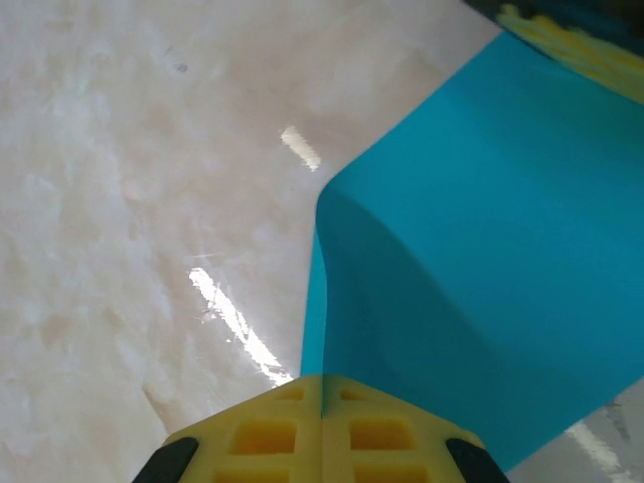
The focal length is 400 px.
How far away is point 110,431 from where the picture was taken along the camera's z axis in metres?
0.146

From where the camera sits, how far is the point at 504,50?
119 mm

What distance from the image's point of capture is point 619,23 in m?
0.050

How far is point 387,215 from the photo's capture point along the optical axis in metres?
0.125

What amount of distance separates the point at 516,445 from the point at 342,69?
12.7 cm

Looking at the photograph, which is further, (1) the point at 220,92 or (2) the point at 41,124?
(2) the point at 41,124

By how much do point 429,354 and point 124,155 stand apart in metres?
0.135

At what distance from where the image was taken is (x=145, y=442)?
14.1cm

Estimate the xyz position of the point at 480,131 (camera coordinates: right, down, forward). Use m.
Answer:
(0.048, -0.035, 0.119)

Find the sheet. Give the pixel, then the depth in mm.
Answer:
(483,253), 116 mm

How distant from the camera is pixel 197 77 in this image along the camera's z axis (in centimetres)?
14.9

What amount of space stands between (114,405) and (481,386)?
12.9 centimetres

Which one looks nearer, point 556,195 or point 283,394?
point 283,394

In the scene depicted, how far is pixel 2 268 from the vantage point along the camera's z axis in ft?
0.552

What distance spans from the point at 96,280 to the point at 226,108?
0.084 m

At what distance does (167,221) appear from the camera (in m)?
0.147

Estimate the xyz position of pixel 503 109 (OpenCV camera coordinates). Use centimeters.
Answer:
(5.4, -4.1, 11.8)
